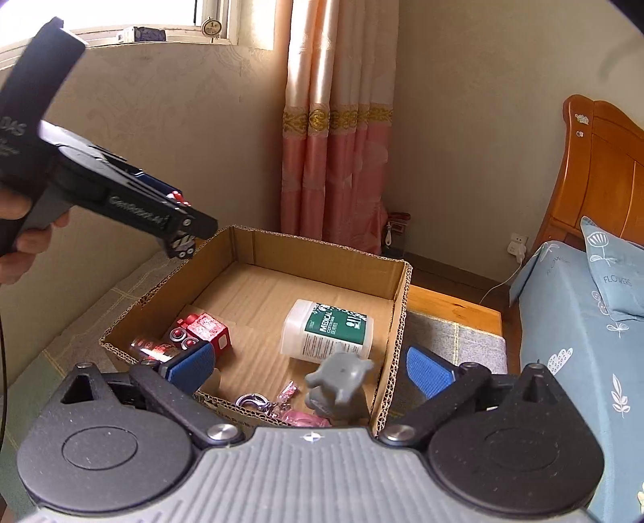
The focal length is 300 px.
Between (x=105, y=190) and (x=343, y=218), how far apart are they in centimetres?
79.2

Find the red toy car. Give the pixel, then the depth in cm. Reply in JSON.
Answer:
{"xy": [205, 332], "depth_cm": 28.9}

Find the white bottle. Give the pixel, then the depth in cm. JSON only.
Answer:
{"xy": [328, 332], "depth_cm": 27.5}

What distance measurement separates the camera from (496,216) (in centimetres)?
113.7

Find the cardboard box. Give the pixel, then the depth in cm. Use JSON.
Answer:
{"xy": [258, 290], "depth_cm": 39.7}

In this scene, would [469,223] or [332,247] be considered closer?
[332,247]

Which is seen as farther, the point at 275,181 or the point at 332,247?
the point at 275,181

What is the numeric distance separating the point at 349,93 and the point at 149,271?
24.31 inches

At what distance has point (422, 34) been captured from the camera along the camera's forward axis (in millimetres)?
860

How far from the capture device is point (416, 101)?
1039 millimetres

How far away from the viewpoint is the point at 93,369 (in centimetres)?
7.5

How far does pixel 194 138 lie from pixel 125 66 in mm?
205

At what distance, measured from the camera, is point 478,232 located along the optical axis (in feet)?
3.990

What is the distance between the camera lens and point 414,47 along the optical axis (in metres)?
0.905

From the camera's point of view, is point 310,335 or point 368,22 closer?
point 310,335

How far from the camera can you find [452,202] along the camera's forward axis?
1205 mm

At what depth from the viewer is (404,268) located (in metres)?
0.363

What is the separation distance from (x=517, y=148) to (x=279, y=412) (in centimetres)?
129.7

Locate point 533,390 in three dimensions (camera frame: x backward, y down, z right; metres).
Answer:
(-0.070, 0.036, 0.070)

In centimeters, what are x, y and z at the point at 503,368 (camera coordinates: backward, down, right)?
(-31.6, 12.0, 24.8)

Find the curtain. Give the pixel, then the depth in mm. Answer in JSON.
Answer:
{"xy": [334, 133], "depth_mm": 687}
